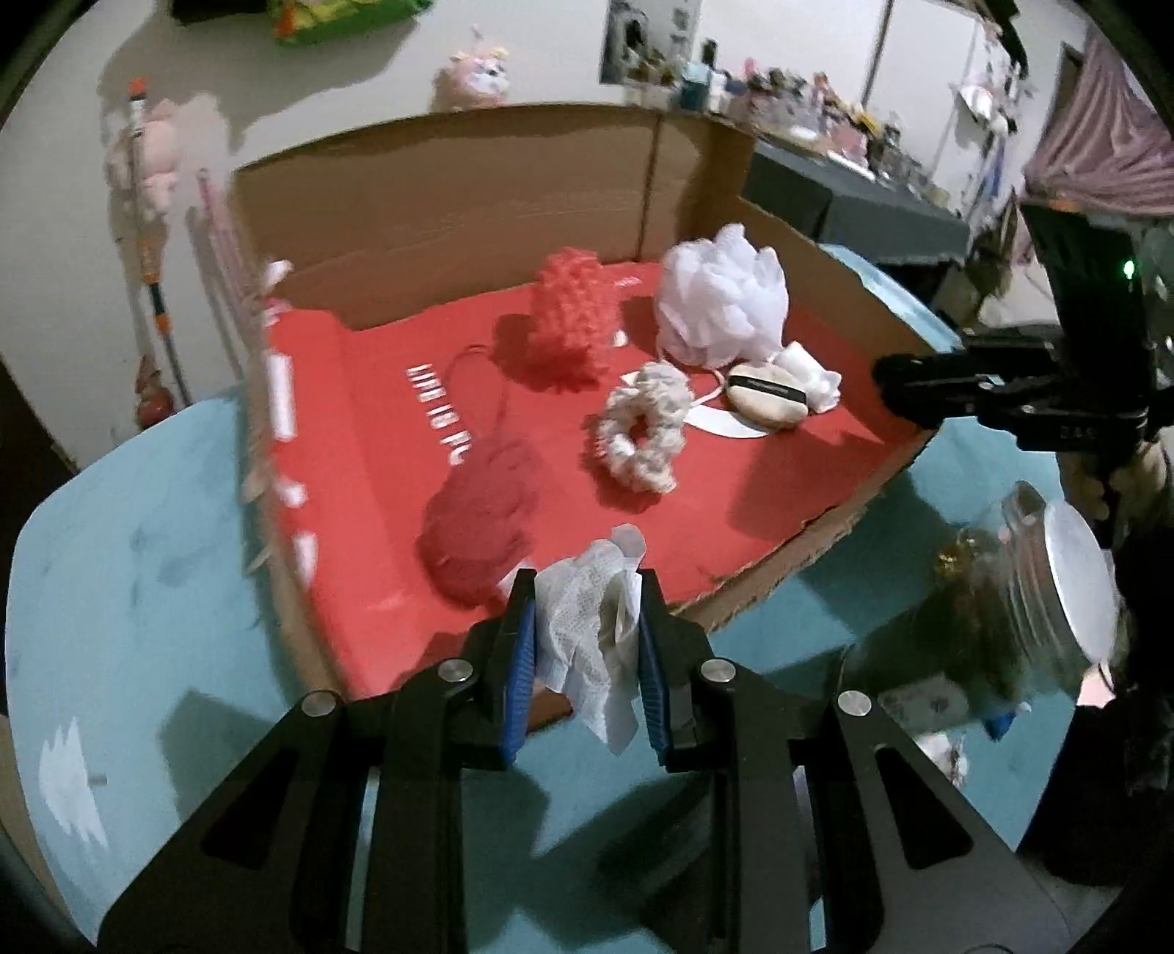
A sideways reach starts at the red pouf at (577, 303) and ends at the white wipe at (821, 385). Which image direction is that, left or right?

right

The gripper is over the white wipe and must go to the red pouf. Which way across the image should it move, left or right?

left

